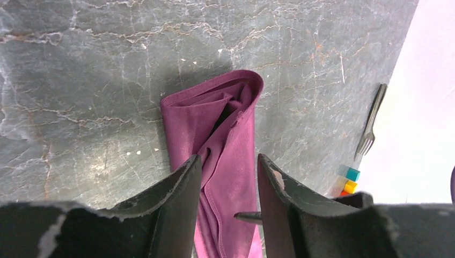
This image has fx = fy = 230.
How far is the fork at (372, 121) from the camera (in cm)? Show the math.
Physical size ≈ 20.1 cm
Opposite edges: (361, 155), (386, 84)
Apparent size = √((386 - 361)² + (155 - 84)²) = 75 px
Depth = focal length × physical size / apparent size = 230 × 20.1 / 75 = 61.6 cm
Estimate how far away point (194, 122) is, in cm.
17.1
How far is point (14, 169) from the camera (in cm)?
11.8
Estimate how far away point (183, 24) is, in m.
0.158
